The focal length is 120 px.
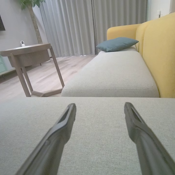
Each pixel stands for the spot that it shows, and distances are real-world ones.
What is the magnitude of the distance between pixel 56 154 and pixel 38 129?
31.2 centimetres

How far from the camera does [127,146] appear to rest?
0.790 feet

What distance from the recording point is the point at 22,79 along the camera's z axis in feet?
3.64

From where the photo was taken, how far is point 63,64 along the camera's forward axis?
3.06 meters

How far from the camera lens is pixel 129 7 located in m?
3.15

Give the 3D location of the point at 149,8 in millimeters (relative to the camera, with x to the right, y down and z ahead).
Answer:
(1418, -1806, 2695)

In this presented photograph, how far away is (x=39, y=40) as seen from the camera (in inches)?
136.45

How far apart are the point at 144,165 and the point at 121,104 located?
1.175 feet

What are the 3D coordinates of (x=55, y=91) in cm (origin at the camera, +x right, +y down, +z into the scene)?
(-38.5, 5.4, 149.1)

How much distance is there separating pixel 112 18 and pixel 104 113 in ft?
12.01

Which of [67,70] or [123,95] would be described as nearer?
[123,95]

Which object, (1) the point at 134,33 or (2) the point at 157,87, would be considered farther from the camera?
(1) the point at 134,33

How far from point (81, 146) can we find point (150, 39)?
3.415ft

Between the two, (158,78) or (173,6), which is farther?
(173,6)

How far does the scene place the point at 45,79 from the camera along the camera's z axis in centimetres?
210.2

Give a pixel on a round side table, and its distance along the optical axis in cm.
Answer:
(28, 53), 110.6 cm

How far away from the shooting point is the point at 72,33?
383.8 cm

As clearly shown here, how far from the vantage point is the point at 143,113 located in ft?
1.10
